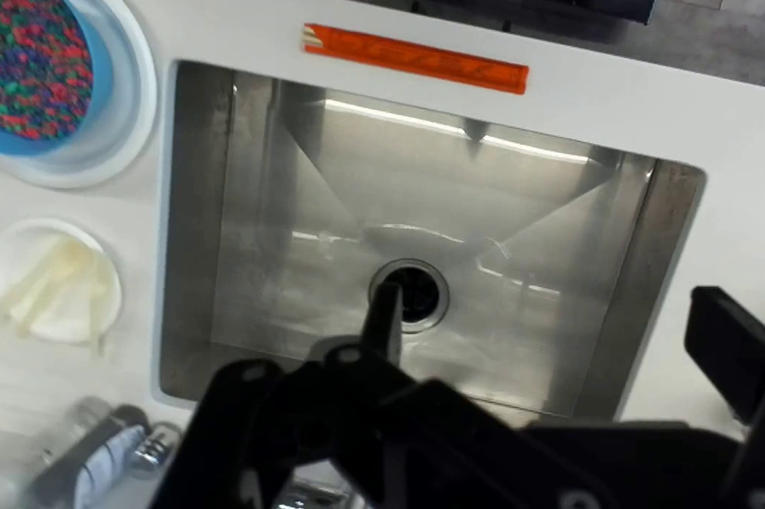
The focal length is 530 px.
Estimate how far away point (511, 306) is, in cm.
76.5
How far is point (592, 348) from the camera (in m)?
0.770
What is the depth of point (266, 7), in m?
0.503
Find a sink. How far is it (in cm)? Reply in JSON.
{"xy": [424, 182], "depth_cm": 71.2}
